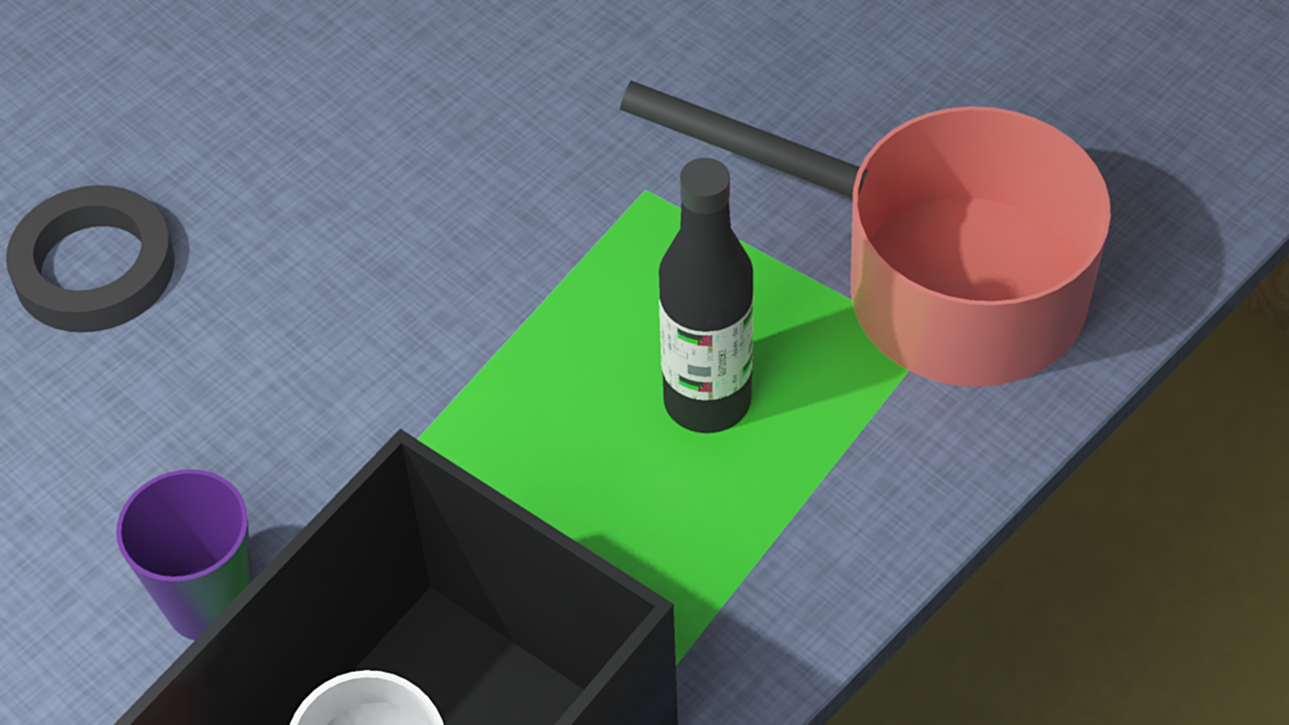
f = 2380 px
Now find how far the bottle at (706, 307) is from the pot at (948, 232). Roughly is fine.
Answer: approx. 0.3 metres
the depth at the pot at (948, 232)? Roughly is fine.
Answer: approx. 1.7 metres
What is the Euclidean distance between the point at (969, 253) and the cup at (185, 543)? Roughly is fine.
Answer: approx. 0.6 metres
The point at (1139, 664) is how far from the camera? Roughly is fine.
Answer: approx. 2.2 metres
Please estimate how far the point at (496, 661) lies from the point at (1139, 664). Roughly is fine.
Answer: approx. 0.9 metres
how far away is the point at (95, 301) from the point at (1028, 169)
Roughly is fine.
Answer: approx. 0.7 metres
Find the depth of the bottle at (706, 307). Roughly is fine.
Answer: approx. 1.5 metres
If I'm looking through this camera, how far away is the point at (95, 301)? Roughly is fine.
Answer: approx. 1.6 metres
